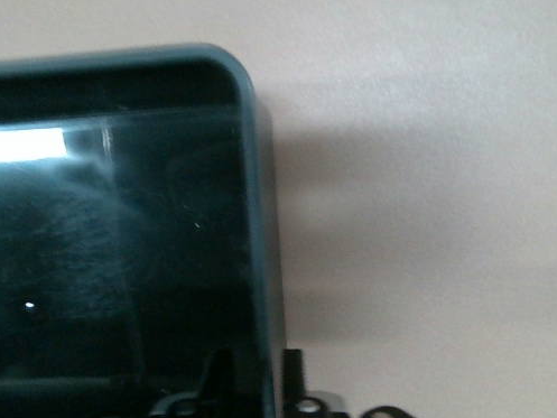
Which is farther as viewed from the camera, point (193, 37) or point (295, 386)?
point (193, 37)

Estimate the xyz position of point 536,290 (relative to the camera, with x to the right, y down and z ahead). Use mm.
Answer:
(134, 43, 222)

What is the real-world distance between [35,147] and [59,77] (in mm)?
80

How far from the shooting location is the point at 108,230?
0.22 meters

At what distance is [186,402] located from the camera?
0.388 feet

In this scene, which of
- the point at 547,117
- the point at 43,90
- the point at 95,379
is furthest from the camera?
the point at 95,379

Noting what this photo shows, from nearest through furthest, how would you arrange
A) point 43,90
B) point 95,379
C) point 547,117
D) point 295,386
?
point 295,386 < point 43,90 < point 547,117 < point 95,379

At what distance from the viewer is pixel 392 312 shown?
0.767 ft

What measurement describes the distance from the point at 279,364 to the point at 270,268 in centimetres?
7.6

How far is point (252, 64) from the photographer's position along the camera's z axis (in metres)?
0.22

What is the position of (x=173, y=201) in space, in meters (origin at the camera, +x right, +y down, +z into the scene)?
(-0.051, -0.004, 0.211)

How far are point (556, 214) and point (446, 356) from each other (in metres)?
0.09

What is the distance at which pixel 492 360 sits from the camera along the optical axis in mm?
231

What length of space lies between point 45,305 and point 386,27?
222 millimetres

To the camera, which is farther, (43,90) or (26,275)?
(26,275)

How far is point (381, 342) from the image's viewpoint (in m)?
0.24

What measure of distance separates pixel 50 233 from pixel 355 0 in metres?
0.19

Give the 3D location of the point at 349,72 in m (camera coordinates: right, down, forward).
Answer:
(0.035, -0.068, 0.215)

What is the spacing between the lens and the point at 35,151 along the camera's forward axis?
8.37 inches

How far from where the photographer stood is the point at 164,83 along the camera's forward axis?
161 mm

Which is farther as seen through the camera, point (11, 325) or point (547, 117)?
point (11, 325)

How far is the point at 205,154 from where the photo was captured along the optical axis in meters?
0.21

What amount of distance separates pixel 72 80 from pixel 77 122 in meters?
0.07
